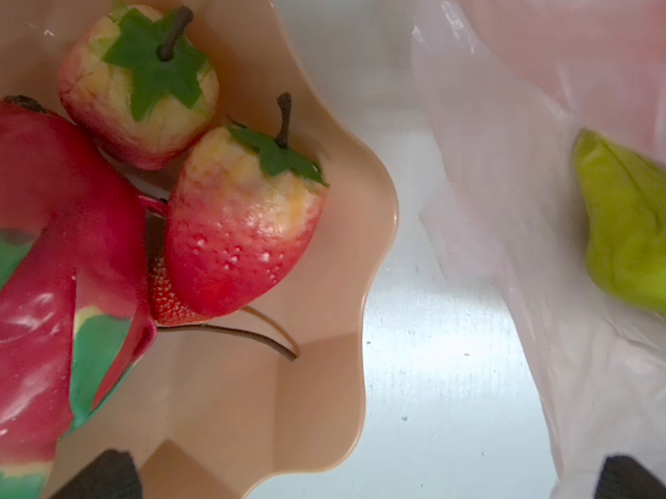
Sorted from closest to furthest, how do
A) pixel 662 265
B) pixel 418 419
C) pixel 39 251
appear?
pixel 39 251 < pixel 662 265 < pixel 418 419

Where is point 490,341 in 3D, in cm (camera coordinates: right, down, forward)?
(8.9, 4.8, 26.3)

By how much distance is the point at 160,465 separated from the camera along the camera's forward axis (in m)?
0.234

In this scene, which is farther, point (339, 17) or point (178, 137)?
point (339, 17)

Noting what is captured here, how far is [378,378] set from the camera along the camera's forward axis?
10.45 inches

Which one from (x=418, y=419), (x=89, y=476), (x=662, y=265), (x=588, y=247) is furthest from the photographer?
(x=418, y=419)

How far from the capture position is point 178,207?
174 mm

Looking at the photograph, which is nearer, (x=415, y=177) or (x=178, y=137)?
(x=178, y=137)

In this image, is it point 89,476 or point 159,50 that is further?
point 159,50

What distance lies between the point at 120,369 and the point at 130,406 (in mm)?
67

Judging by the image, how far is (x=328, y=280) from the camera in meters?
0.212

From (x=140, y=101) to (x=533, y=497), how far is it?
29.2 centimetres

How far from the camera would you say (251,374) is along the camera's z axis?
0.765ft

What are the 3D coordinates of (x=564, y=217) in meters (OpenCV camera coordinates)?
(0.126, -0.017, 0.247)

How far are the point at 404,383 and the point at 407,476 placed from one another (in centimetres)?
5.5

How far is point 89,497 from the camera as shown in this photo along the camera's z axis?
87mm

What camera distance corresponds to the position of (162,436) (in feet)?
0.789

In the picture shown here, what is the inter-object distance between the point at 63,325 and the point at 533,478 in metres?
0.262

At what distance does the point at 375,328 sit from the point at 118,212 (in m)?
0.140

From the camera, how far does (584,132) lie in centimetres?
23.4

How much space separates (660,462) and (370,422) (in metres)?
0.147

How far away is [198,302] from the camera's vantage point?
0.193 m

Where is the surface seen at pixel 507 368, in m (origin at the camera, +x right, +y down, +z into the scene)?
(0.100, 0.063, 0.267)
